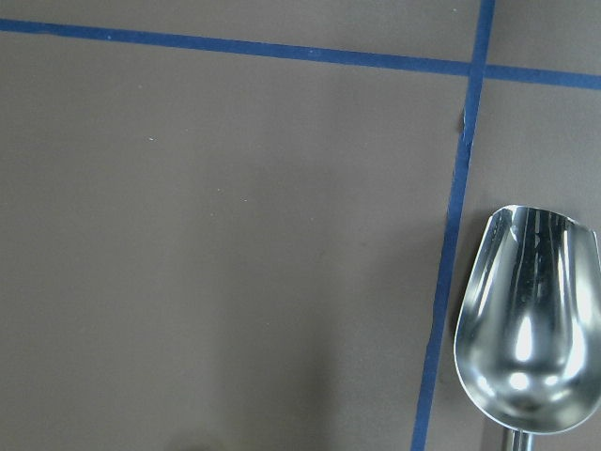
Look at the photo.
I want to know how far the metal scoop is from the camera. (Unit: cm) Answer in JSON. -> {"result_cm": 30.1}
